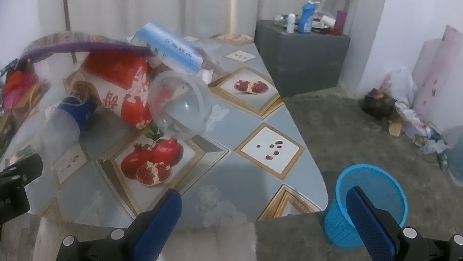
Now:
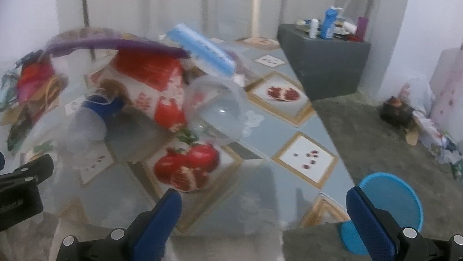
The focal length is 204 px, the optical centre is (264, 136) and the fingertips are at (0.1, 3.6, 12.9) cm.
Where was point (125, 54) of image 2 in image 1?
[95, 56]
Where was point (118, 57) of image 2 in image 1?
[89, 59]
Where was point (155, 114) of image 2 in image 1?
[121, 112]
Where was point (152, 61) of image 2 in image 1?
[119, 61]
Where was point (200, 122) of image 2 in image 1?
[166, 118]
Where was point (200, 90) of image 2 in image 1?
[166, 86]
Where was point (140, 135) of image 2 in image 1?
[110, 134]
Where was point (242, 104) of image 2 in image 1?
[200, 97]
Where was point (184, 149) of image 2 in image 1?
[150, 145]
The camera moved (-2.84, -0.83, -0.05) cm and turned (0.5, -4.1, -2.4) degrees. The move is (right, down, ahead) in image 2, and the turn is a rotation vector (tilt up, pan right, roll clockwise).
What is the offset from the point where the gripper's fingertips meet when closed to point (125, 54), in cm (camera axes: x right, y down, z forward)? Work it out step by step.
Match in image 1: (95, 56)
Lens distortion: too large to triangulate
Depth ≈ 21.0 cm
Right of the camera ≈ -18.5 cm
Down from the camera ≈ -11.0 cm
Offset = (right, down, depth) − fingertips = (-18.5, -11.0, 21.0) − (0.1, 3.6, 12.9) = (-18.6, -14.6, 8.1) cm
Between the fingers? no
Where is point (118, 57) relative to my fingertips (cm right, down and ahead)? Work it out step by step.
Match in image 1: (89, 59)
Lens distortion: too large to triangulate
Depth ≈ 20.8 cm
Right of the camera ≈ -19.7 cm
Down from the camera ≈ -10.6 cm
Offset = (right, down, depth) − fingertips = (-19.7, -10.6, 20.8) − (0.1, 3.6, 12.9) = (-19.8, -14.2, 7.9) cm
Between the fingers? no
